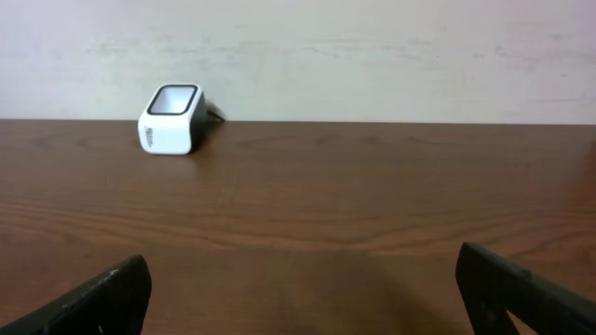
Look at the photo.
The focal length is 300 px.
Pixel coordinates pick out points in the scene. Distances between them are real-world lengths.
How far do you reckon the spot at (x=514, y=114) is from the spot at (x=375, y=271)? around 47.2 centimetres
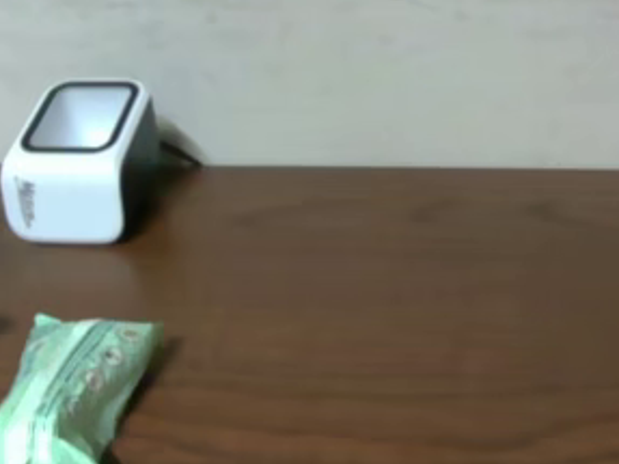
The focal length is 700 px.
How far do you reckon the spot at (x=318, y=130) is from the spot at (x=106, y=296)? around 23.3 centimetres
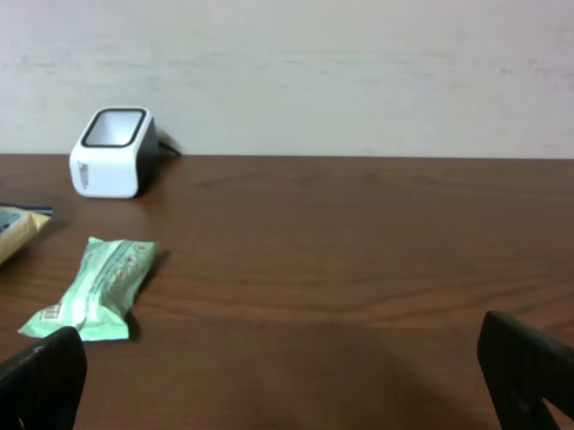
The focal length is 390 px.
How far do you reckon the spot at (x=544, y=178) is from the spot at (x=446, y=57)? around 20.8 centimetres
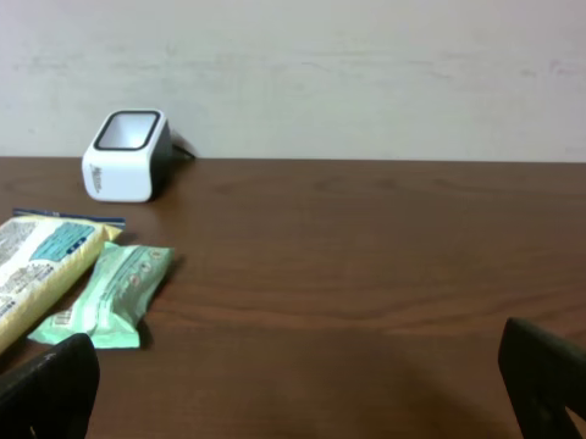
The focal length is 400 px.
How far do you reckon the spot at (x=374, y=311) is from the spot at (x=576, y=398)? around 25.5 centimetres
